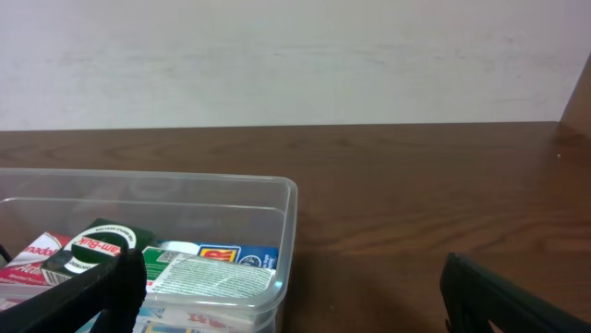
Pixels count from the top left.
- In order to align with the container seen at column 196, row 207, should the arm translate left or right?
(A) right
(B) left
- B
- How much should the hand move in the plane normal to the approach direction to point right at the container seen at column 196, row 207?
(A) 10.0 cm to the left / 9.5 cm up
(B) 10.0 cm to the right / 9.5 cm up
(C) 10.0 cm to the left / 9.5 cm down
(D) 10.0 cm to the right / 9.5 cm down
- C
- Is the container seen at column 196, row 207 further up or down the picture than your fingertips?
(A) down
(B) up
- B
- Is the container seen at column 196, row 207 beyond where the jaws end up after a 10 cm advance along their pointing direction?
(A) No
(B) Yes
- B
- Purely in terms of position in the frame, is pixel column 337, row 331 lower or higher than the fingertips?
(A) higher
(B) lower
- B
